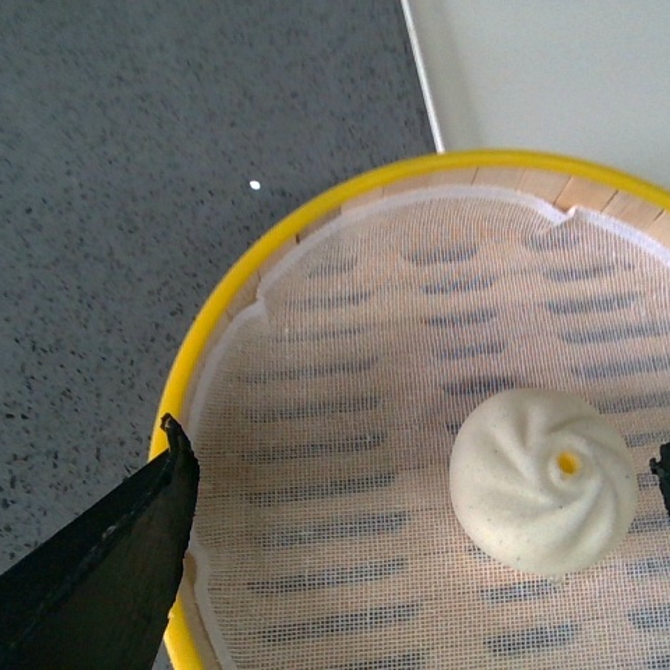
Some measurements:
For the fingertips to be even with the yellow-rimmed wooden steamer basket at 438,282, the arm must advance 11.7 centimetres.
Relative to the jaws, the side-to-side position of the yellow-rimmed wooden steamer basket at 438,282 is 1.7 centimetres to the right.
